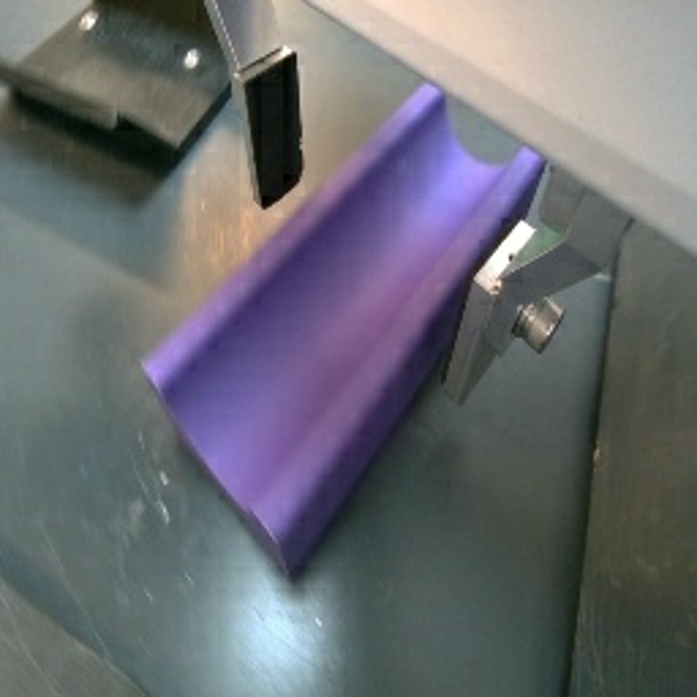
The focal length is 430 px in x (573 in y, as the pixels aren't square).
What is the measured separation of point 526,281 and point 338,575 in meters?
0.085

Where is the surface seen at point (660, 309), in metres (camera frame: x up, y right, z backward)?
(0.011, 0.114, -0.150)

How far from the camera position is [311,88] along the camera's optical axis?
0.798 feet

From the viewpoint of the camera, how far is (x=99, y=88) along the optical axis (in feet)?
0.758

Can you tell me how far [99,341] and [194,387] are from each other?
68mm

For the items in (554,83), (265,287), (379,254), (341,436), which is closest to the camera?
(554,83)

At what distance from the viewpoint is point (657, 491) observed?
0.121 meters

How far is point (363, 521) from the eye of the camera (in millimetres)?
140

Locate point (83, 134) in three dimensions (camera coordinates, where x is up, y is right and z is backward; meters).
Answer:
(0.086, -0.138, -0.226)

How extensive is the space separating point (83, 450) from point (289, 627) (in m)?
0.088

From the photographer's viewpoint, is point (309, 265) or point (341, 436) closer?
point (341, 436)

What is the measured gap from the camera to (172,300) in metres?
0.178

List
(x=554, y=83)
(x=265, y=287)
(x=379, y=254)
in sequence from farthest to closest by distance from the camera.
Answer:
(x=379, y=254), (x=265, y=287), (x=554, y=83)

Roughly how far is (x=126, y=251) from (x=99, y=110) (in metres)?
0.044

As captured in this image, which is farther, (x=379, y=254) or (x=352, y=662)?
(x=379, y=254)

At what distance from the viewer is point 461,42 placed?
0.229 ft

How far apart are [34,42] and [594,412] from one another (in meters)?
0.345

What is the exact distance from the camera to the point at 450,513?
0.141 m

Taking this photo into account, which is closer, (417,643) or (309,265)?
(417,643)

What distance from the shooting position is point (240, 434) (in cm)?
13.3

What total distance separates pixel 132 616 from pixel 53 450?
0.056 metres

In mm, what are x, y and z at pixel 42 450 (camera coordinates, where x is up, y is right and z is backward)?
(-27, -107, -150)

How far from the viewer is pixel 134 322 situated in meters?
0.174
